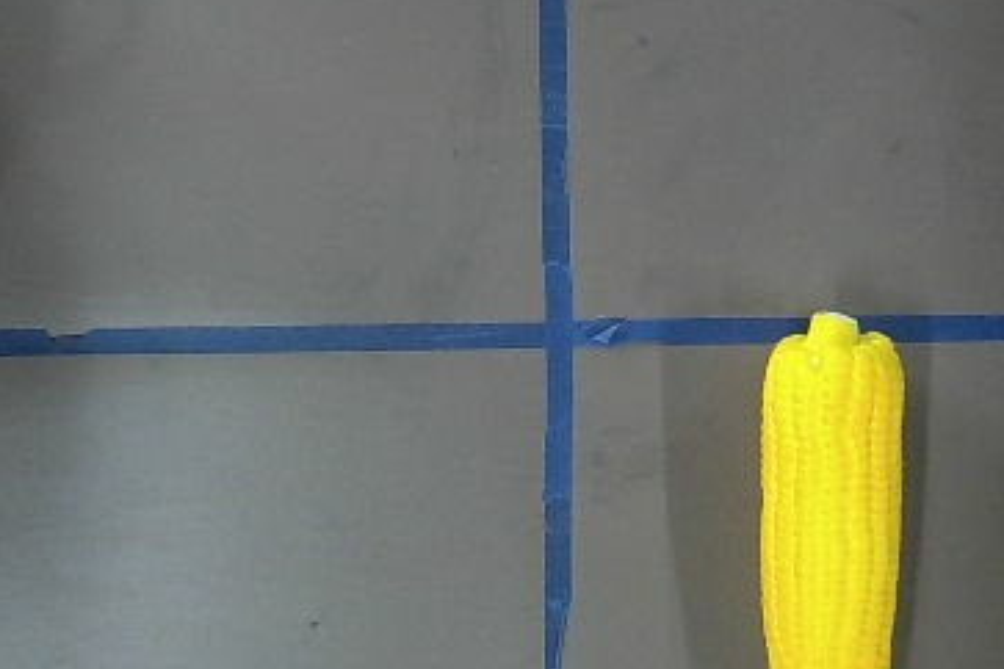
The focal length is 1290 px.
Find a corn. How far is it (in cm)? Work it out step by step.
Pixel: (836, 385)
Endpoints: (761, 569), (897, 572)
Apparent size = sqrt((897 - 761)^2 + (572 - 569)^2) = 136 px
Physical size ≈ 4.5 cm
Distance = focal length * physical size / apparent size = 1290 * 4.5 / 136 = 42.7 cm
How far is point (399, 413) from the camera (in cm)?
47.9
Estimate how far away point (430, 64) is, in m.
0.467
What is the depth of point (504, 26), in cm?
46.5
